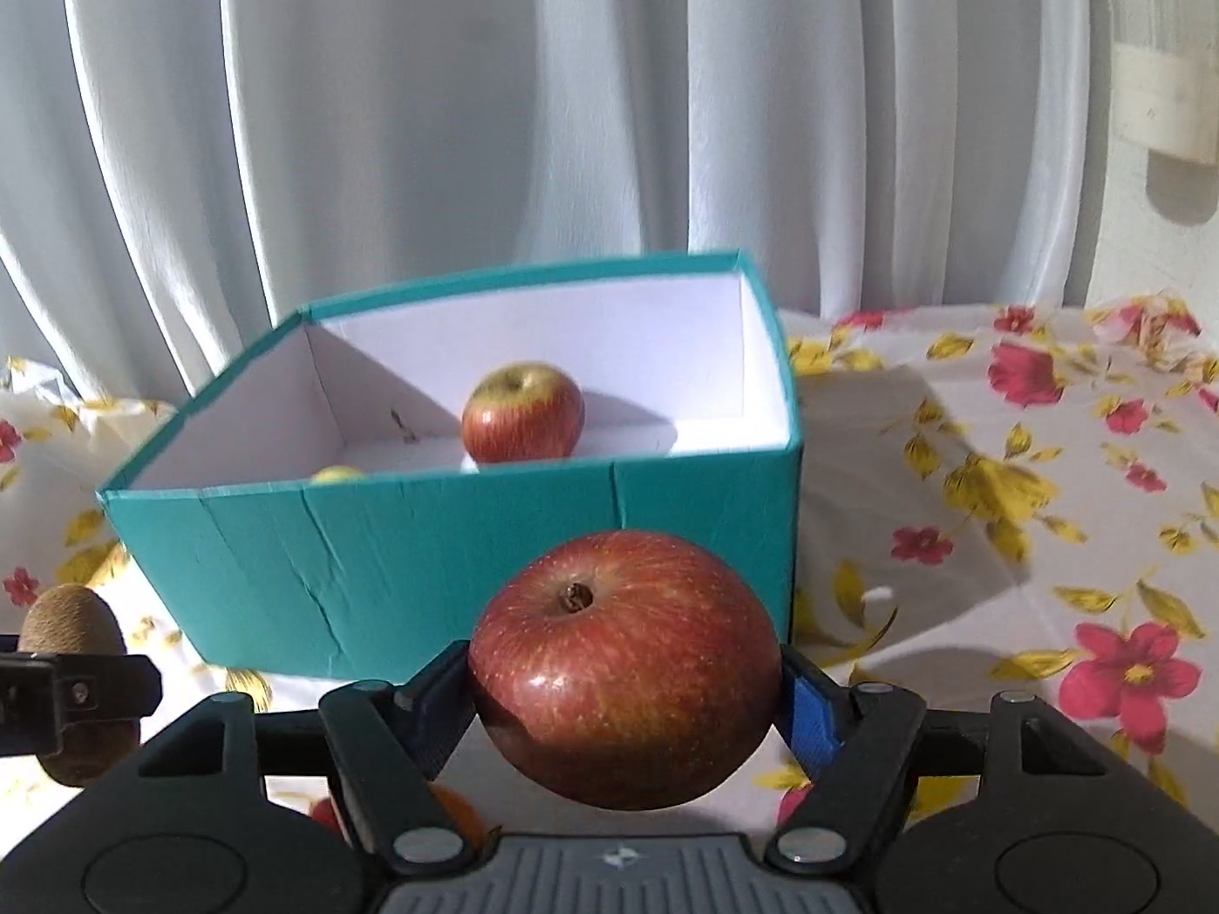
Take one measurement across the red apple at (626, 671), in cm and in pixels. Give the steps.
True size ≈ 5.4 cm
Endpoints: (524, 774), (730, 568)
Apparent size = sqrt((730 - 524)^2 + (774 - 568)^2) = 291 px
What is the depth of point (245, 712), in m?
0.078
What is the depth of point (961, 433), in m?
0.360
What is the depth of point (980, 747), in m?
0.078
